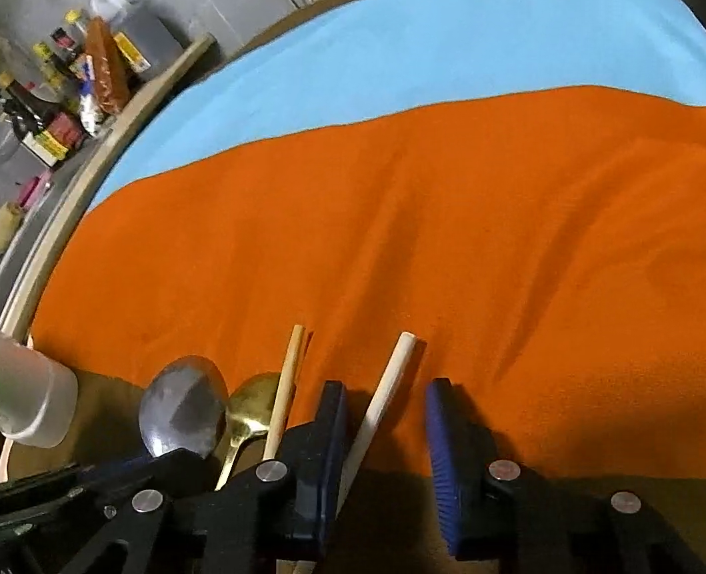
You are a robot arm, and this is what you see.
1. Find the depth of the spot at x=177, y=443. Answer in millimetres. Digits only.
131
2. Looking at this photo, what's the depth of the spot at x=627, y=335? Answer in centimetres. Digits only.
9.4
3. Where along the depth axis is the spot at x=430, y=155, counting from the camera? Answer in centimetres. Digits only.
15.5
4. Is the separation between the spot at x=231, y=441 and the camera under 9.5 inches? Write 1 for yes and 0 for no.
1
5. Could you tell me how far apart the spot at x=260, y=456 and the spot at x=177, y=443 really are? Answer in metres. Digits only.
0.034
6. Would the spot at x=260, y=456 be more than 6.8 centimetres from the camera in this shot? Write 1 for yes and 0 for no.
1
